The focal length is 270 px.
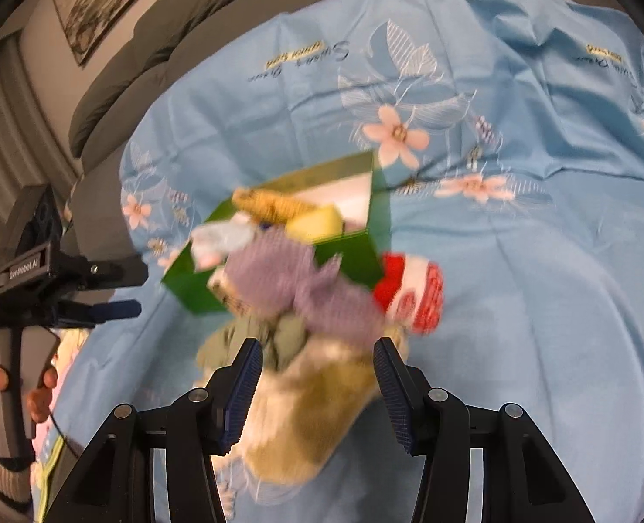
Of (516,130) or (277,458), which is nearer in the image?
(277,458)

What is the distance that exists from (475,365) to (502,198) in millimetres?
231

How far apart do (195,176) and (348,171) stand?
312 mm

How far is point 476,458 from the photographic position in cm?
11.2

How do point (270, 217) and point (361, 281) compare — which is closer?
point (361, 281)

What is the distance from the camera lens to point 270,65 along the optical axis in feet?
1.119

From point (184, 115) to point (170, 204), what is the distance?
0.678 ft

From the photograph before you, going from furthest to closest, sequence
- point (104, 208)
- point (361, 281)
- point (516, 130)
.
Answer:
point (104, 208) > point (516, 130) > point (361, 281)

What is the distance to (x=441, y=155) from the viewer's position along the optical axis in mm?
329

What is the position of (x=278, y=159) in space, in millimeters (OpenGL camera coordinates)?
(-69, 165, -410)

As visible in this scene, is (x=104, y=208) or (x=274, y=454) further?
(x=104, y=208)

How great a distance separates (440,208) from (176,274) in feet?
1.157

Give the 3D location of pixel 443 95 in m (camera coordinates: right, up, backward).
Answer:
(0.157, 0.218, -0.274)

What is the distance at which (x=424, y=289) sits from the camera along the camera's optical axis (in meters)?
0.187

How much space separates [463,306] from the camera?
0.652ft

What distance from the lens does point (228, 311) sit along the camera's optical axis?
0.315 m

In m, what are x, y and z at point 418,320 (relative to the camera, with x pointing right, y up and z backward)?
(0.069, -0.042, -0.179)

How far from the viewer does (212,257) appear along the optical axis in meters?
0.279

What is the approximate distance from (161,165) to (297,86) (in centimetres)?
35.6

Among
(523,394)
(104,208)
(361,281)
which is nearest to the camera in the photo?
(523,394)

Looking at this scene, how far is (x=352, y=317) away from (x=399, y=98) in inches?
11.86

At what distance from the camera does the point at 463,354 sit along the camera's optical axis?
17.0 cm

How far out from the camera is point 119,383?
0.286 m
